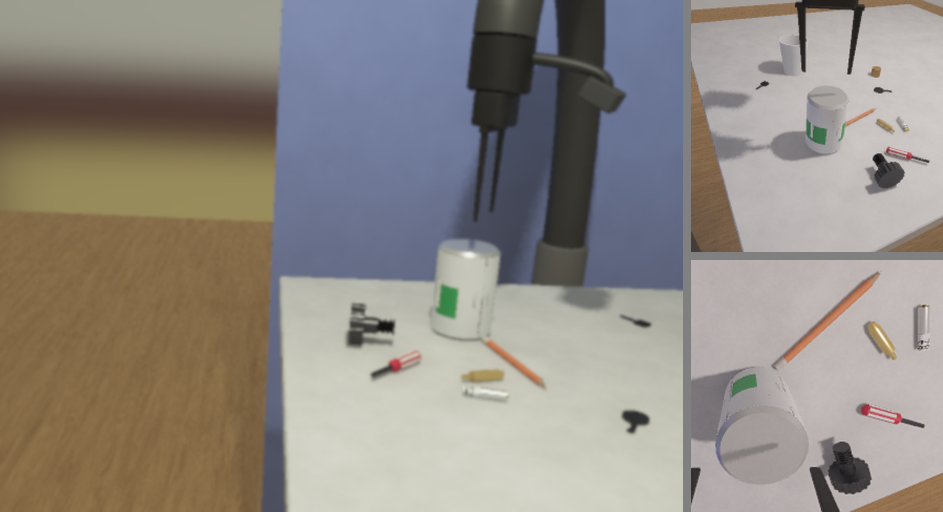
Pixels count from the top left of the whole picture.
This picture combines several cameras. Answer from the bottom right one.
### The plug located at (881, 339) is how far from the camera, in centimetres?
Roughly 30.3 cm from the viewpoint.

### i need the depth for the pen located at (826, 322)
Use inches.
Around 11.2 in.

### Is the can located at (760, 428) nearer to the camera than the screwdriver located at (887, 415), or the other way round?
The closer one is the can.

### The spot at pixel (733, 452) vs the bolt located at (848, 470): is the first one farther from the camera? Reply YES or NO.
NO

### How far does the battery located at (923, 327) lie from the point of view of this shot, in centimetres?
Estimated at 31.2 cm.

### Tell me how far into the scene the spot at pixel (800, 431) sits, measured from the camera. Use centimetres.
That's 20.5 cm.

